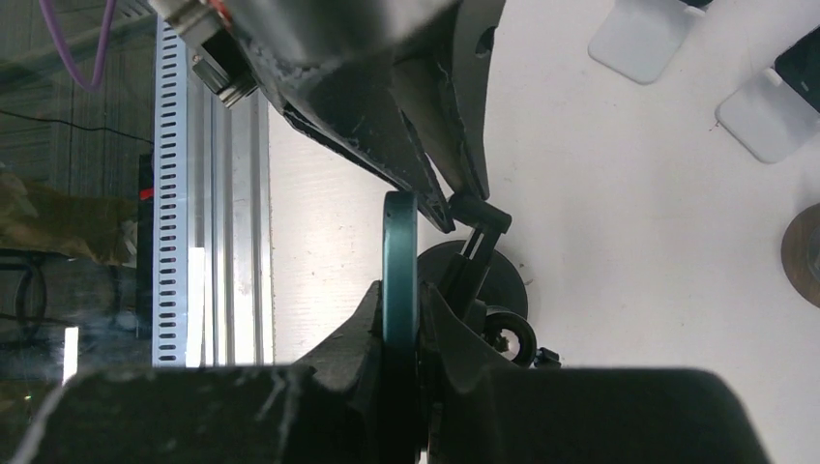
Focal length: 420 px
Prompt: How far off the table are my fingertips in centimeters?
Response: 23.1 cm

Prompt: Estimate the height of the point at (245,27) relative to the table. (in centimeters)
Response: 32.4 cm

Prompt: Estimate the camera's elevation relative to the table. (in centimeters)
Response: 38.0 cm

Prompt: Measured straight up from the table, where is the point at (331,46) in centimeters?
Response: 32.0 cm

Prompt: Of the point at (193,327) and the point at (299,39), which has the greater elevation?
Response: The point at (299,39)

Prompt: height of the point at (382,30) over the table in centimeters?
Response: 31.6 cm

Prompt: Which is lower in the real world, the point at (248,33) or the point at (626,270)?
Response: The point at (626,270)

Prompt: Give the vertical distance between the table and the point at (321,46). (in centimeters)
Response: 32.1 cm

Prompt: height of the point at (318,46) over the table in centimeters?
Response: 32.1 cm

